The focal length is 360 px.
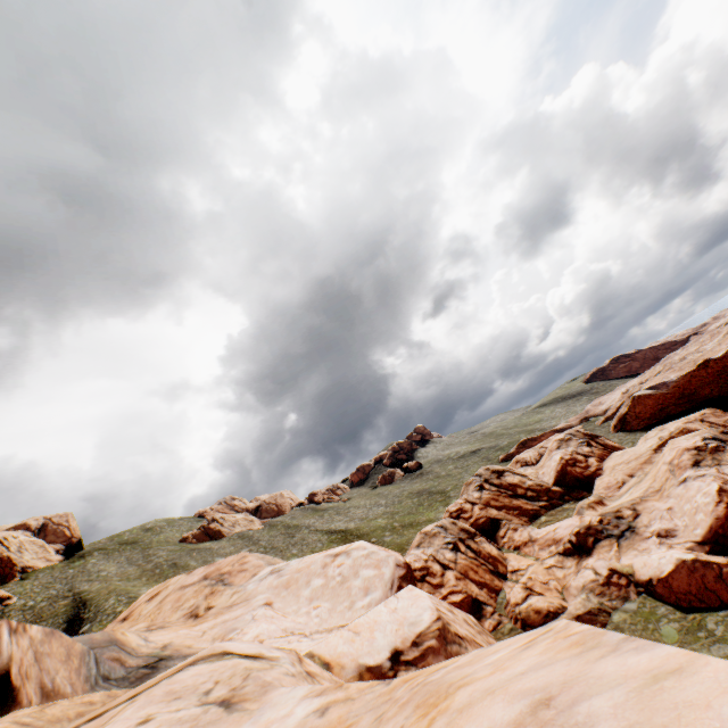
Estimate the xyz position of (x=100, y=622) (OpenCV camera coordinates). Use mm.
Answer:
(-33821, 33236, 46750)

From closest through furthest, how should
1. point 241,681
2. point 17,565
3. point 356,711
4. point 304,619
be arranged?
point 356,711, point 241,681, point 304,619, point 17,565

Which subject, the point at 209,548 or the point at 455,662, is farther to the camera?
the point at 209,548

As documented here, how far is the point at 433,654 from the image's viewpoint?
1012 cm

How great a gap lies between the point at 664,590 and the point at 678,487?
10361 mm

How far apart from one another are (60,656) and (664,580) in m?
35.2

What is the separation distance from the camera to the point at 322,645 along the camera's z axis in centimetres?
1045

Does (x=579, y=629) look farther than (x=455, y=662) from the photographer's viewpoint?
No

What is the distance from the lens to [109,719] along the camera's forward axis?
6324mm

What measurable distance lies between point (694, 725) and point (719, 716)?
95 mm

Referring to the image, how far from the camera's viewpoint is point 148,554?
7638 centimetres

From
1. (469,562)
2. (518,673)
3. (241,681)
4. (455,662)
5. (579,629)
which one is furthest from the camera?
(469,562)

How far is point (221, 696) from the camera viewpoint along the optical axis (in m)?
6.03

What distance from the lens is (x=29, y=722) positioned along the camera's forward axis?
721cm

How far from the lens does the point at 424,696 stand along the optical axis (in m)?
3.51

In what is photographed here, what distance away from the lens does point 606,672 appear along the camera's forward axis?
2.11m

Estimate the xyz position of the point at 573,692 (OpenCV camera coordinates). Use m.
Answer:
(1.18, 1.85, 2.05)

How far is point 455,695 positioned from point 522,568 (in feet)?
138

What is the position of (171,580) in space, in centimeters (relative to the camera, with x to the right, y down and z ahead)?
(-1285, 1445, 2427)

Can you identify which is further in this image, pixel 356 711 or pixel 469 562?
pixel 469 562

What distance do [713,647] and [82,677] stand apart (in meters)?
32.0

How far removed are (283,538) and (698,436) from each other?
68.0 m

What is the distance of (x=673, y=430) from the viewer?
46.9 m
